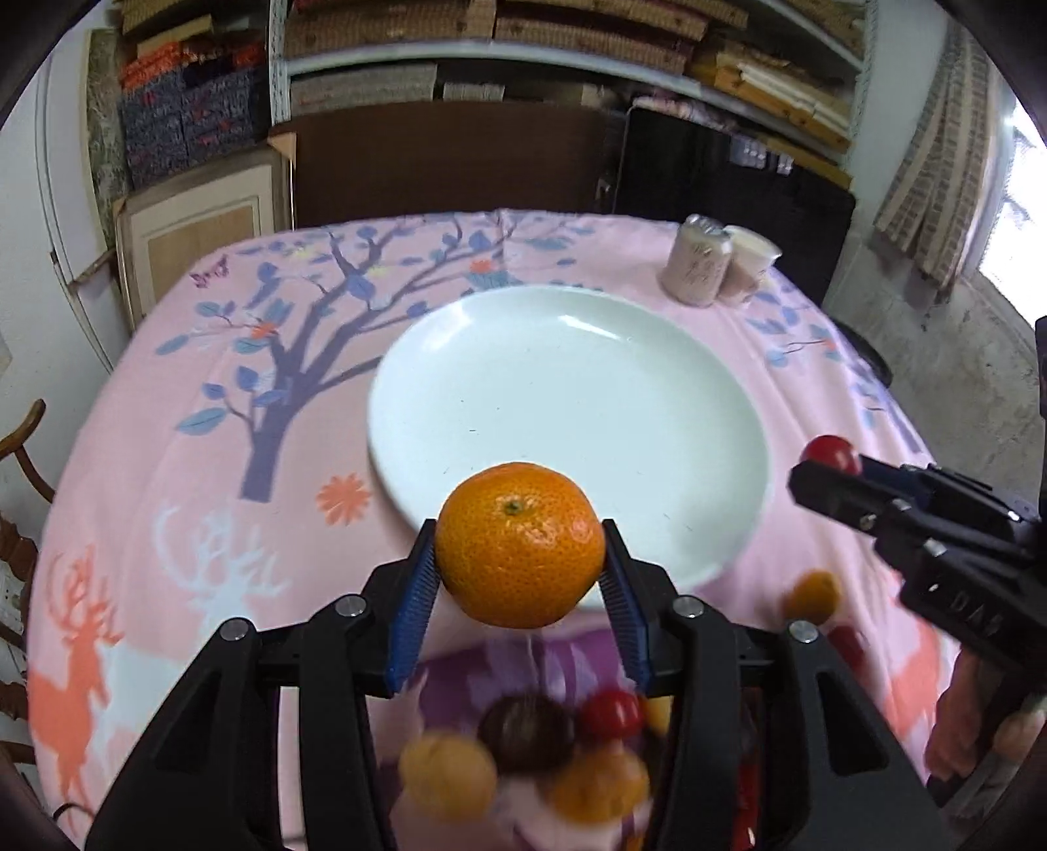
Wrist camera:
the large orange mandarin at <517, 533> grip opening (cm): 4.3
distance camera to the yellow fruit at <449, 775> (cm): 10.6
